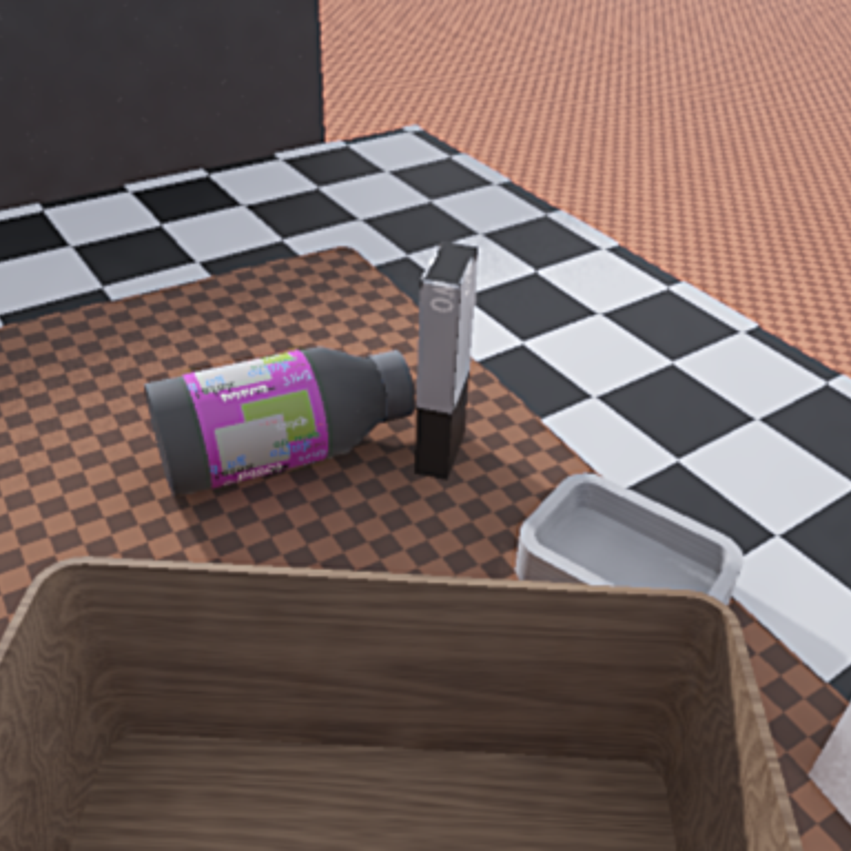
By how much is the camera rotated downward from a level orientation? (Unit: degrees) 39
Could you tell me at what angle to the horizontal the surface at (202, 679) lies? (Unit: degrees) 90
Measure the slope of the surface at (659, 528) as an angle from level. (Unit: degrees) 87
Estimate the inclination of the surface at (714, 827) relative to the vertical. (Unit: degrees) 0
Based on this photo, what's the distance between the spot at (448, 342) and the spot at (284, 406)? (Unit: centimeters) 7.1
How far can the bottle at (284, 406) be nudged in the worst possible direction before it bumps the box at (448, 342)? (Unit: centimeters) 0.5
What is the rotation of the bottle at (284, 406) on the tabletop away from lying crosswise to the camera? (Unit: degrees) 24
